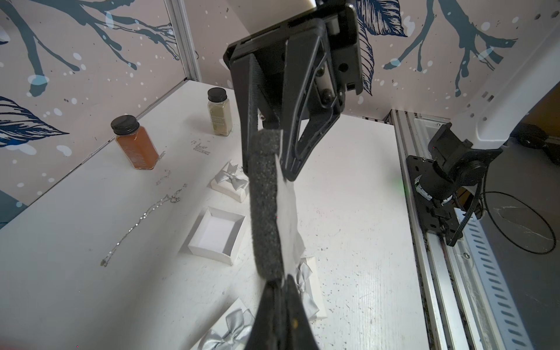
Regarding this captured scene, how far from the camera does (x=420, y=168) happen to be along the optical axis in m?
0.472

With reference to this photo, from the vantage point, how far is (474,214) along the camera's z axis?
0.406m

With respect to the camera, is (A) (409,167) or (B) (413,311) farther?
(A) (409,167)

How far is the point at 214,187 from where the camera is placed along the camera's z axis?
0.411 metres

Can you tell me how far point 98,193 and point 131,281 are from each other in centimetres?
20.3

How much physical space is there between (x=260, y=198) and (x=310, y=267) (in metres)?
0.248

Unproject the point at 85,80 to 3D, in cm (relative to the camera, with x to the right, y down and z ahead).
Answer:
(-44.1, -19.4, 44.6)

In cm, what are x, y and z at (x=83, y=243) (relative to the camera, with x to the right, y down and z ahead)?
(-32.9, 11.4, 33.0)

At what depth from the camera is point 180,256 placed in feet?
1.073

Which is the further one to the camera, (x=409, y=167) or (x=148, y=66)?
(x=148, y=66)

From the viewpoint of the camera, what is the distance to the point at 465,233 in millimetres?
379

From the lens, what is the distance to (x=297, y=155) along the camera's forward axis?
0.377 ft

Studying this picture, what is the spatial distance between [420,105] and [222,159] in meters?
0.630

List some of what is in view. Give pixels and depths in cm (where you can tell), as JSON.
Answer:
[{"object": "amber jar", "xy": [135, 142], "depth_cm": 38.2}, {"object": "necklace", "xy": [142, 217]}, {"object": "white table", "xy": [348, 182], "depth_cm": 44.8}, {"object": "bow-topped white box", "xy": [229, 180], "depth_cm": 40.5}, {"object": "pale jar", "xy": [220, 112], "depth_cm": 47.2}]

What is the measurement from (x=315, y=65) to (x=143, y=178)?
44.4cm

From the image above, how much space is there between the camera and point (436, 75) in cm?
55.8

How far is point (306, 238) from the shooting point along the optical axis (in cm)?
35.8
